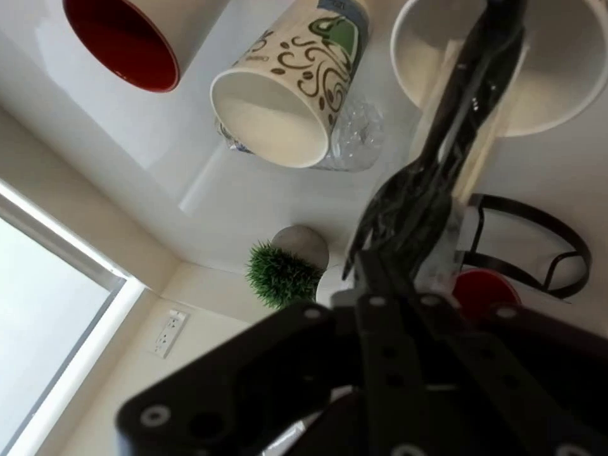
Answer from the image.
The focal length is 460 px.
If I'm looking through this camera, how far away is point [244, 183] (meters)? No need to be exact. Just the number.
0.65
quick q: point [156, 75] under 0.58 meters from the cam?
Yes
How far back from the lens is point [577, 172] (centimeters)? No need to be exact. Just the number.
37
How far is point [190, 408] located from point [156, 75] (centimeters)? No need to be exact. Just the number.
31
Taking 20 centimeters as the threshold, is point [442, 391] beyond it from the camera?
No
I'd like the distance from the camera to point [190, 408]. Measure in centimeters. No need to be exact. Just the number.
9
